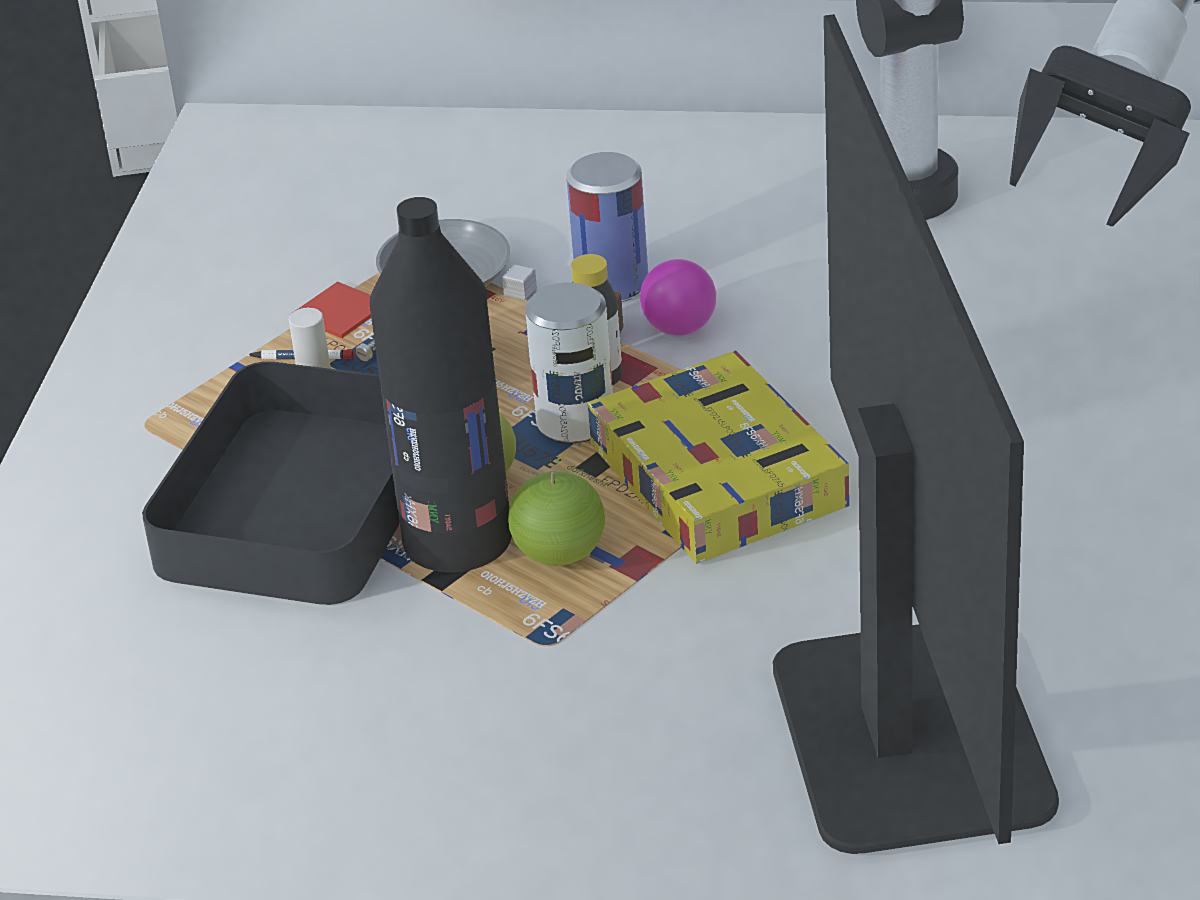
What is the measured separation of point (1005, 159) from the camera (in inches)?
104.07

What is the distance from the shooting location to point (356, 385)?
7.700ft

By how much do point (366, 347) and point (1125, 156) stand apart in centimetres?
74.9

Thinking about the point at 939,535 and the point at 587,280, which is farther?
the point at 587,280

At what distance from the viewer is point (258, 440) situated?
2356mm

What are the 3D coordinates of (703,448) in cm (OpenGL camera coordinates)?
(8.3, 0.1, -223.8)

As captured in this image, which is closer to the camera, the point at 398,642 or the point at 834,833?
the point at 834,833

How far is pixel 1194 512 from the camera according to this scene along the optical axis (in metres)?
2.207

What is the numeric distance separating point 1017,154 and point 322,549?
2.118 ft

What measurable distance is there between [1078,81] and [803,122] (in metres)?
0.461

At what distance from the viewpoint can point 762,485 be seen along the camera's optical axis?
7.200ft

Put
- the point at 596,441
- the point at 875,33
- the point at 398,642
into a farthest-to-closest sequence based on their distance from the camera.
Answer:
1. the point at 875,33
2. the point at 596,441
3. the point at 398,642

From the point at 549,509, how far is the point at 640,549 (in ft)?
0.311

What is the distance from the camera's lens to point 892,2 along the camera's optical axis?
2.445m

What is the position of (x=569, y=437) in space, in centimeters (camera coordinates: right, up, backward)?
(-2.5, 1.0, -232.1)

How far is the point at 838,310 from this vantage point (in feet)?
6.759

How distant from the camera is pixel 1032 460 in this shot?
2.273 metres
